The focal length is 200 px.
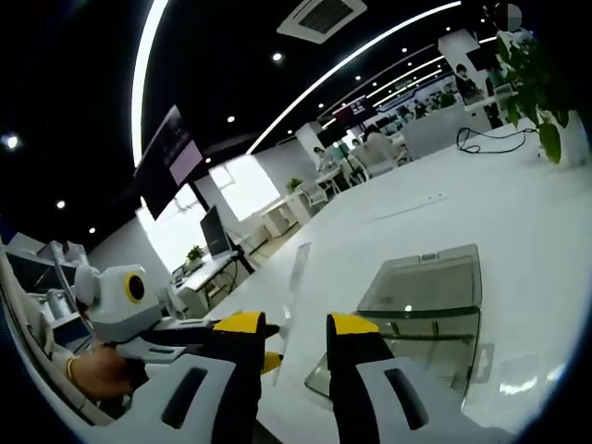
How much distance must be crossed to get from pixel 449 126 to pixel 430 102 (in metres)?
5.454

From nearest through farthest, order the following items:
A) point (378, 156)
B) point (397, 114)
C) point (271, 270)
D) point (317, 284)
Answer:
point (317, 284)
point (271, 270)
point (378, 156)
point (397, 114)

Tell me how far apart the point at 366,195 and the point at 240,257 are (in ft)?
2.366

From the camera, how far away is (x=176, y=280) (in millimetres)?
2819

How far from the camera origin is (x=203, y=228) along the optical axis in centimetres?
104.4

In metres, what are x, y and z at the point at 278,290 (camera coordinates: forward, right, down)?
(0.522, -0.049, 0.180)

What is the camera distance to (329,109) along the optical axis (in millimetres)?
5239

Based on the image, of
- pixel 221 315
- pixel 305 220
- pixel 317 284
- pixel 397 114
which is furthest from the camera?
pixel 397 114

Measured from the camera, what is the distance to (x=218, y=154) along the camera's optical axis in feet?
16.031

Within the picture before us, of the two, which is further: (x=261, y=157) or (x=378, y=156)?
(x=261, y=157)

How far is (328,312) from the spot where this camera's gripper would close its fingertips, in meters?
0.228

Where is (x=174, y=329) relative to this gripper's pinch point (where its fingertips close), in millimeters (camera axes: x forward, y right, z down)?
(18, -123, 39)

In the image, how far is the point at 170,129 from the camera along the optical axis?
2.370 ft

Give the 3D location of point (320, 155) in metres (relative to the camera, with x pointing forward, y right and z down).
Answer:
(4.334, 0.559, -1.639)

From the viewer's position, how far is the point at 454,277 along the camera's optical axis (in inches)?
7.06

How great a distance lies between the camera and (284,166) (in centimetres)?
563.7

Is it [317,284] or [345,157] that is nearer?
[317,284]

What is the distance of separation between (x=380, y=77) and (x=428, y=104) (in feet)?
5.616

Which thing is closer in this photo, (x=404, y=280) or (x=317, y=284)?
(x=404, y=280)

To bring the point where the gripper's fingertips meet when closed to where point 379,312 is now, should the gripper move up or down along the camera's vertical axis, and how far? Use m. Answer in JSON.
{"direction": "down", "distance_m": 0.043}

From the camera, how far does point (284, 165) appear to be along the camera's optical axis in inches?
222.15

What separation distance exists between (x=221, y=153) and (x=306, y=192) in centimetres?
287.4

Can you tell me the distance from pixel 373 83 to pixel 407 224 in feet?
21.143

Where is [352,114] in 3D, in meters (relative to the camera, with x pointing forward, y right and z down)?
(2.410, 0.813, -1.616)

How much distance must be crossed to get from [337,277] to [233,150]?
5.593 meters

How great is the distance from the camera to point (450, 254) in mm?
214

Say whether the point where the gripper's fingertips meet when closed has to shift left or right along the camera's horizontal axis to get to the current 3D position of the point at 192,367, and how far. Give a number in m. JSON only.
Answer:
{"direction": "left", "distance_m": 0.042}
